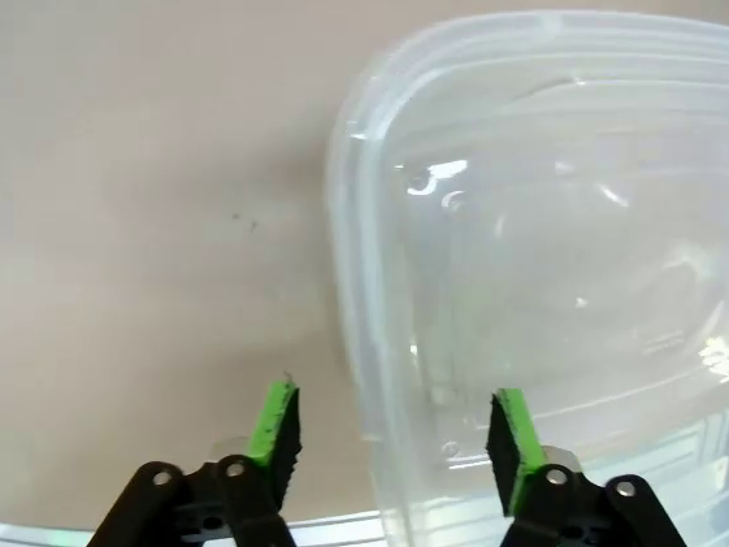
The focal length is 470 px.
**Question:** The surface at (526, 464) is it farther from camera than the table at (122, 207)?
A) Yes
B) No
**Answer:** B

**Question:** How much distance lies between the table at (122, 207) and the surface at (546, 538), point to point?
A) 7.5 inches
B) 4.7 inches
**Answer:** A

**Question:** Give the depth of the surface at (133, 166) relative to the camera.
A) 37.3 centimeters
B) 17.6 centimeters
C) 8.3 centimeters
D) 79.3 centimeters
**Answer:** B

